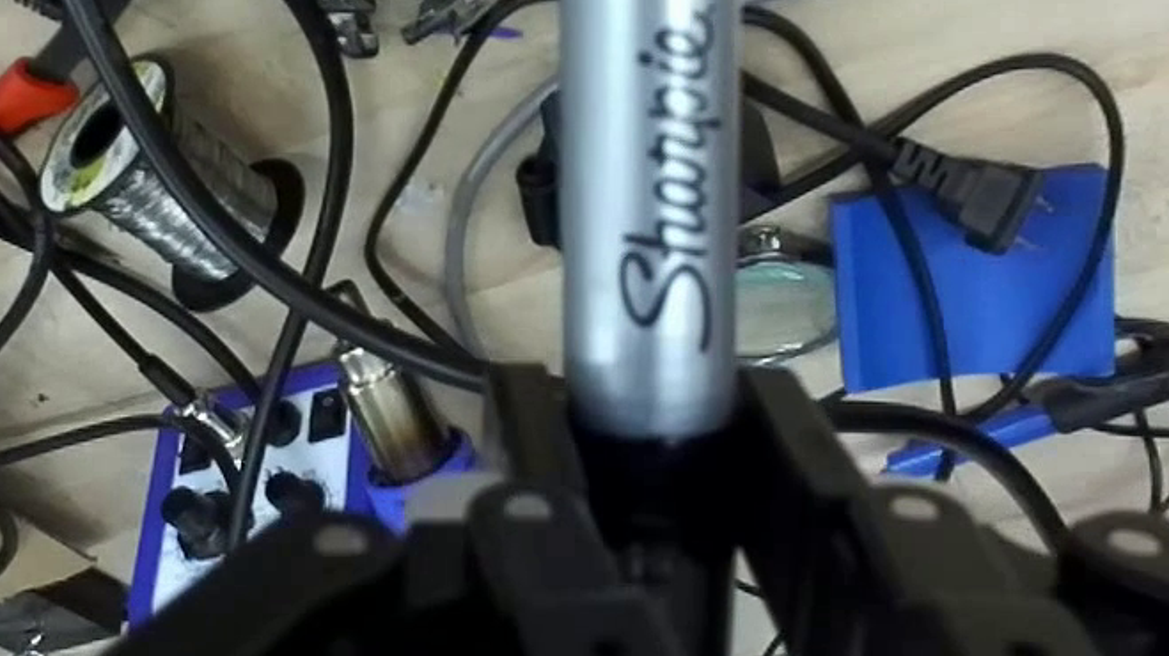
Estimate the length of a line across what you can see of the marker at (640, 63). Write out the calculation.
True size ≈ 1.9 cm
Edges: (561, 63), (738, 63)
Size in the image = 738 − 561 = 177 px
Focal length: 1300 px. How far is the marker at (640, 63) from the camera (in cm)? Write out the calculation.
Distance from the camera = focal length × true size / size in the image = 1300 × 1.9 / 177 = 14.0 cm
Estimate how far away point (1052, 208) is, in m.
0.39
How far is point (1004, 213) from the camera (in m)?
0.38
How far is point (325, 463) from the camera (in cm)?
47.1
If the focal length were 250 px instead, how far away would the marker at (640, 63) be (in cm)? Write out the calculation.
Distance from the camera = focal length × true size / size in the image = 250 × 1.9 / 177 = 2.7 cm
